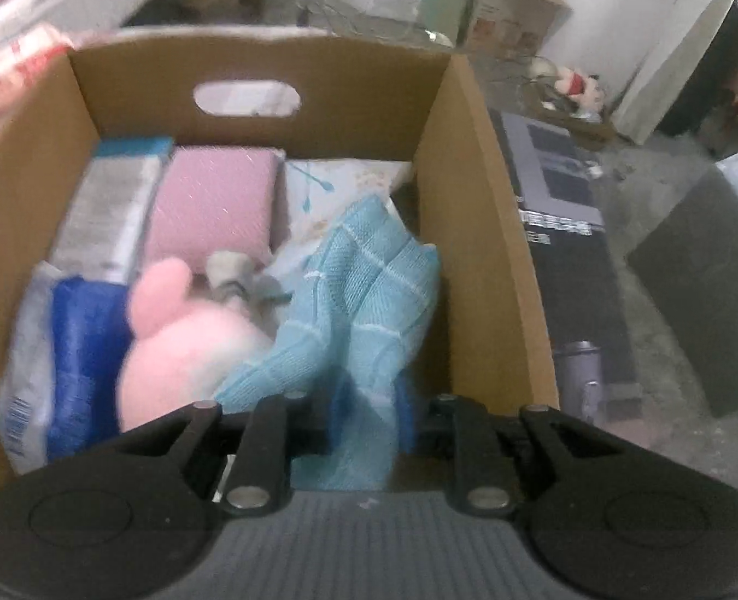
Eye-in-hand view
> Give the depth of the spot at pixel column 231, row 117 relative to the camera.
0.271 metres
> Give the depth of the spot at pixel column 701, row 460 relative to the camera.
0.729 metres
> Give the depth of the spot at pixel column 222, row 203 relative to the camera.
0.253 metres
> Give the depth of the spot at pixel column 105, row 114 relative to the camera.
0.244 metres
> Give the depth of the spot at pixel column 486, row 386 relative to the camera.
0.174 metres
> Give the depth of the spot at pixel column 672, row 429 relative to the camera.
0.762 metres
